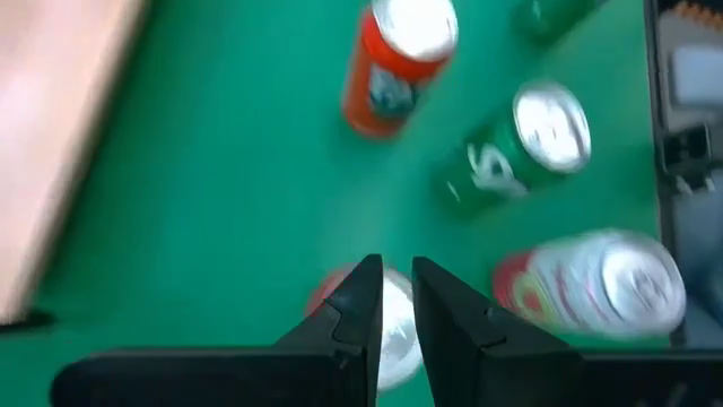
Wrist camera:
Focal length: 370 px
- After a horizontal flip (left swapped with right), which half of the image would the silver can at (595, 283) be in, right or left?
- Left
- If the red can at (408, 33) stays put and the silver can at (595, 283) is nudged so they touch, which way is the silver can at (595, 283) nudged, left or right, as the camera sees it?
- Left
